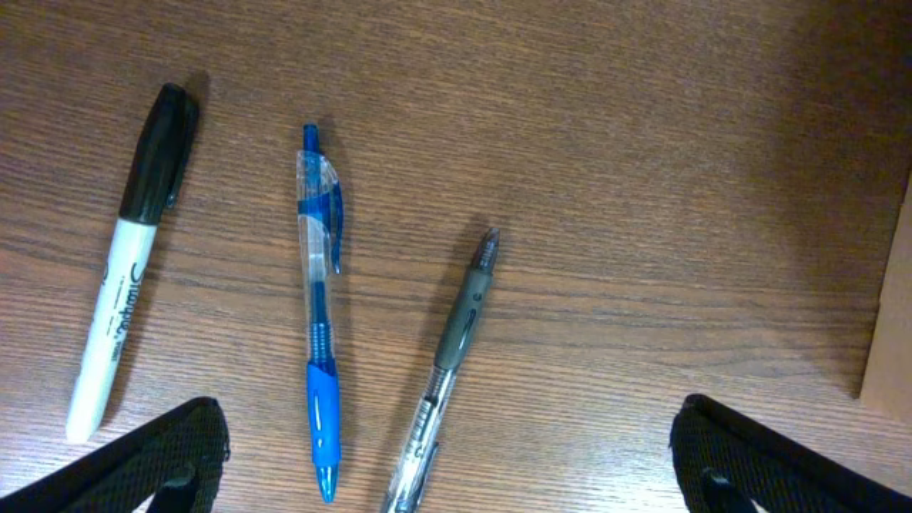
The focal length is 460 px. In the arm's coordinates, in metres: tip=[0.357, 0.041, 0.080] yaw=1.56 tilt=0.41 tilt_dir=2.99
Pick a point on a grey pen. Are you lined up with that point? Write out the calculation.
Grey pen: pixel (449, 358)
Going straight down, the gripper lands at: (442, 334)
Offset right in the picture ~ 0.003 m
Offset up in the picture ~ -0.009 m
Picture right, in the arm's axes = (cos(yaw), sin(yaw)) = (cos(1.56), sin(1.56)) = (0.011, 1.000)
Picture up, in the arm's axes = (-sin(yaw), cos(yaw)) = (-1.000, 0.011)
Move = offset right * picture right + offset up * picture up = 0.003 * (0.011, 1.000) + (-0.009) * (-1.000, 0.011) = (0.009, 0.003) m
Target = tip + move = (0.357, 0.041) + (0.009, 0.003) = (0.366, 0.044) m
Length of the move = sqrt(0.009**2 + 0.003**2) = 0.009 m
Lined up (within 0.02 m)? 0.009 < 0.02, so yes
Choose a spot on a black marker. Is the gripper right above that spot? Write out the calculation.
Black marker: pixel (133, 264)
Going straight down, the gripper lands at: (442, 334)
Offset right in the picture ~ -0.110 m
Offset up in the picture ~ 0.028 m
Picture right, in the arm's axes = (cos(yaw), sin(yaw)) = (cos(1.56), sin(1.56)) = (0.011, 1.000)
Picture up, in the arm's axes = (-sin(yaw), cos(yaw)) = (-1.000, 0.011)
Move = offset right * picture right + offset up * picture up = -0.110 * (0.011, 1.000) + 0.028 * (-1.000, 0.011) = (-0.029, -0.110) m
Target = tip + move = (0.357, 0.041) + (-0.029, -0.110) = (0.328, -0.069) m
Length of the move = sqrt((-0.029)**2 + (-0.110)**2) = 0.114 m
Lined up (within 0.02 m)? 0.114 >= 0.02, so no
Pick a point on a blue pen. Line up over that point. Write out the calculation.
Blue pen: pixel (321, 314)
Going straight down, the gripper lands at: (442, 334)
Offset right in the picture ~ -0.045 m
Offset up in the picture ~ 0.009 m
Picture right, in the arm's axes = (cos(yaw), sin(yaw)) = (cos(1.56), sin(1.56)) = (0.011, 1.000)
Picture up, in the arm's axes = (-sin(yaw), cos(yaw)) = (-1.000, 0.011)
Move = offset right * picture right + offset up * picture up = -0.045 * (0.011, 1.000) + 0.009 * (-1.000, 0.011) = (-0.009, -0.045) m
Target = tip + move = (0.357, 0.041) + (-0.009, -0.045) = (0.348, -0.004) m
Length of the move = sqrt((-0.009)**2 + (-0.045)**2) = 0.046 m
Lined up before the move (within 0.02 m)? 0.046 >= 0.02, so no
